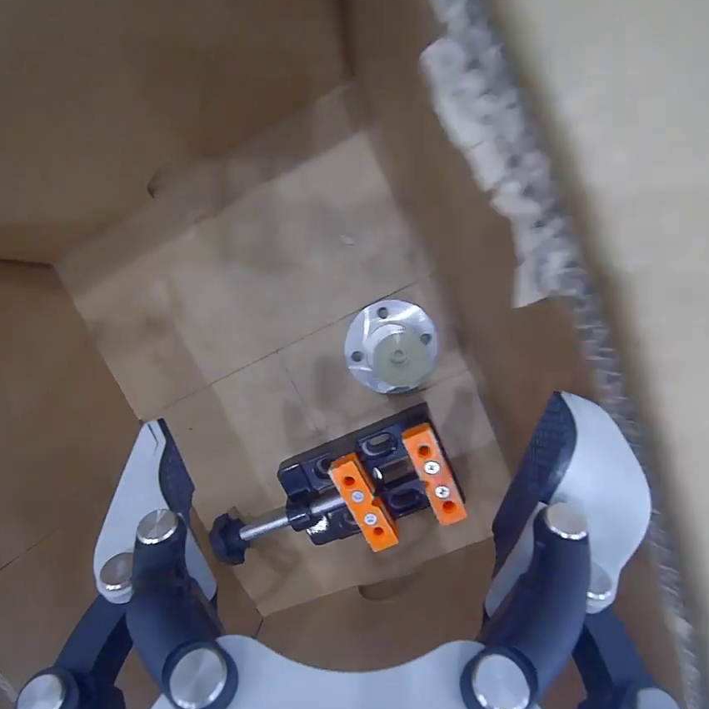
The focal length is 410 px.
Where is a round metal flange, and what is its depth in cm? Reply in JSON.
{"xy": [395, 353], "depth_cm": 24.2}
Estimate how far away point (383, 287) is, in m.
0.24
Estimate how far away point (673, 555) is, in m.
0.10
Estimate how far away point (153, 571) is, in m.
0.08
